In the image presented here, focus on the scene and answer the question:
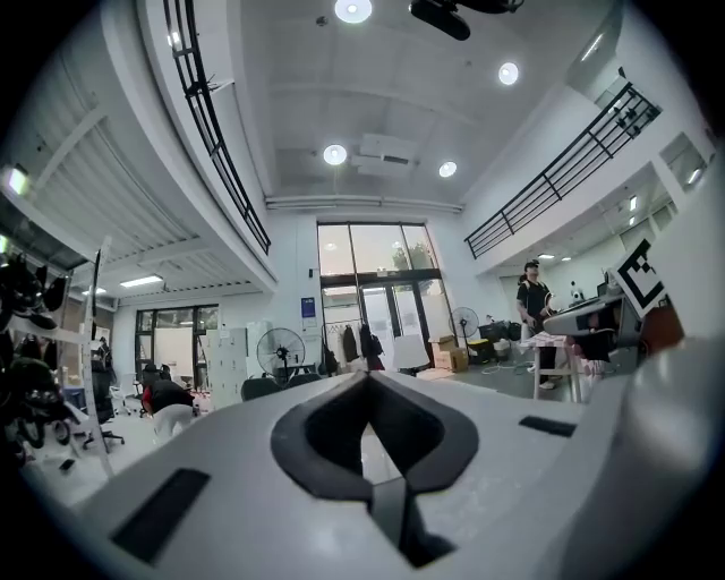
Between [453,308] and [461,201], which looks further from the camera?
[461,201]

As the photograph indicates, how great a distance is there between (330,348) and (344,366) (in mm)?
507

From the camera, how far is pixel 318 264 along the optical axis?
4148 mm

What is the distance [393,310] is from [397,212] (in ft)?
9.803

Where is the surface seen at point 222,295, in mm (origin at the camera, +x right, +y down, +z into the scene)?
(-3299, 187, 3314)

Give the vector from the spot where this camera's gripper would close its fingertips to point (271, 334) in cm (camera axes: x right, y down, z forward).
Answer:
(-181.3, 87.3, 290.9)

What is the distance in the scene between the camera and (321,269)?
430.1 cm

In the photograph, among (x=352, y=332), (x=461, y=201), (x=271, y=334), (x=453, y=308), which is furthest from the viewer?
(x=461, y=201)

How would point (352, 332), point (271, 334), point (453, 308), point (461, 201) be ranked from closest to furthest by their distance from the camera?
point (271, 334), point (352, 332), point (453, 308), point (461, 201)

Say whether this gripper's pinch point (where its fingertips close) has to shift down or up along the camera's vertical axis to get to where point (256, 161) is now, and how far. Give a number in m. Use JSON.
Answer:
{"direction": "up", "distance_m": 2.844}

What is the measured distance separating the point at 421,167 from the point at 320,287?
4.632 meters

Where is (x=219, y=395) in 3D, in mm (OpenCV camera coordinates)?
(-2776, 2087, 2346)

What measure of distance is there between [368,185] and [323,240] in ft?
7.579

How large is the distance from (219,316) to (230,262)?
199.8 cm

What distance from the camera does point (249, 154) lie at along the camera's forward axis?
2684 mm

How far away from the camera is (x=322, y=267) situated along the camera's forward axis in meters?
4.322

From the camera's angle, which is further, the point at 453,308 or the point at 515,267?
the point at 515,267

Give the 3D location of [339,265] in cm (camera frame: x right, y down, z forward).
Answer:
(-65.9, -56.7, 444.0)

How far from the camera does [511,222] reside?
3.614 meters

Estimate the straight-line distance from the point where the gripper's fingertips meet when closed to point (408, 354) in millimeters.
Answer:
862

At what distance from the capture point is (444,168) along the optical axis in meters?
3.871

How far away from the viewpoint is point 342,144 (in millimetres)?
3595

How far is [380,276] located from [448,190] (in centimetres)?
412.1

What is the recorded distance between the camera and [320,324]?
3627 mm

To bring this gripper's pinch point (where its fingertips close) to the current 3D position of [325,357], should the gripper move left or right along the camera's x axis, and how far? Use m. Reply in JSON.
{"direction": "left", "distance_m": 0.802}

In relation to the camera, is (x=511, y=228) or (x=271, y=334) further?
(x=511, y=228)

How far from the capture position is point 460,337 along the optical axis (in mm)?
4197
